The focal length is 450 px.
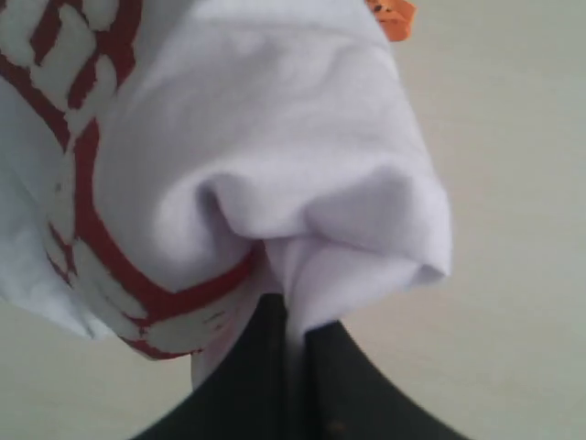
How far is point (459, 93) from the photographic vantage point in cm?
23.8

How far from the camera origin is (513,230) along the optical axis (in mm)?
251

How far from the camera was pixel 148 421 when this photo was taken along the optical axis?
0.323 meters

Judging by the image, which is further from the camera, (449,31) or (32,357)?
(32,357)

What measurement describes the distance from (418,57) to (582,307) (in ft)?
0.548

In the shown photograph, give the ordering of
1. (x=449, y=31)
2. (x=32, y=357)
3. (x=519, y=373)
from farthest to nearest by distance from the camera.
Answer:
(x=32, y=357) → (x=519, y=373) → (x=449, y=31)

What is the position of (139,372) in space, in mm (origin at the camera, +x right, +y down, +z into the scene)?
(-104, 117, 312)

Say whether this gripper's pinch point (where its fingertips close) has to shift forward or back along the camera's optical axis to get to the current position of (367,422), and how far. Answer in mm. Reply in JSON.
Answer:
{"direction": "back", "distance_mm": 55}

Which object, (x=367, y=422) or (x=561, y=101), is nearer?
(x=367, y=422)

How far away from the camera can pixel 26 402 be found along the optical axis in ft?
1.095

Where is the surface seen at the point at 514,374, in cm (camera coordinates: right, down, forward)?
(13.2, 10.2, 27.1)

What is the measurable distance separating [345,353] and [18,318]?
12.15 inches

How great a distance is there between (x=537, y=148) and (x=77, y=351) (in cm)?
31.6

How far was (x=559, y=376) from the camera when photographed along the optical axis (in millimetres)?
267

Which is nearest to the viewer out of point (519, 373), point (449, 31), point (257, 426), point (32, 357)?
point (257, 426)

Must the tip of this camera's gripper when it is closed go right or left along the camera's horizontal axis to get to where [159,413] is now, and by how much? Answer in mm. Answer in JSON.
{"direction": "left", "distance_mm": 94}

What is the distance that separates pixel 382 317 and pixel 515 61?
15.8 cm

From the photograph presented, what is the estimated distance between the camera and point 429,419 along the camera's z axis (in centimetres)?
6.6

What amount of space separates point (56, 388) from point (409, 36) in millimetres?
330

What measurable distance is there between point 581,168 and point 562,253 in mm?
47

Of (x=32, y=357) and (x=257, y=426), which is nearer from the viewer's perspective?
(x=257, y=426)

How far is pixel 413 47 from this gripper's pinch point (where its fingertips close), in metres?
0.174

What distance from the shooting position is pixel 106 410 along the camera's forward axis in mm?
324

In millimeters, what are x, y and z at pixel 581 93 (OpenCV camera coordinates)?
(146, -55, 229)

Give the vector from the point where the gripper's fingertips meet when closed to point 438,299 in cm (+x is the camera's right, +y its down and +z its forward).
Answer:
(8.5, 2.3, 14.7)

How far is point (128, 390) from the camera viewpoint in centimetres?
31.7

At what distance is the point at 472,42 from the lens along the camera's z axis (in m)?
0.231
